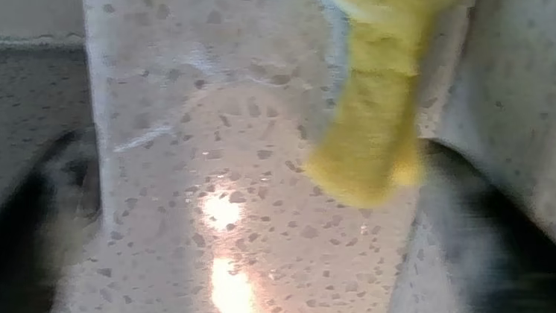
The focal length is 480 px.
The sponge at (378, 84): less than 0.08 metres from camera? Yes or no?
no
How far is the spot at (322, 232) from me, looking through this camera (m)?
0.155 metres
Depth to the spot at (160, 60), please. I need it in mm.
121 millimetres
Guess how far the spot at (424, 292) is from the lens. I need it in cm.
15.4 centimetres
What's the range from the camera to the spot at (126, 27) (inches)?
4.6 inches
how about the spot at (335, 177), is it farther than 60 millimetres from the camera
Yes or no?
yes
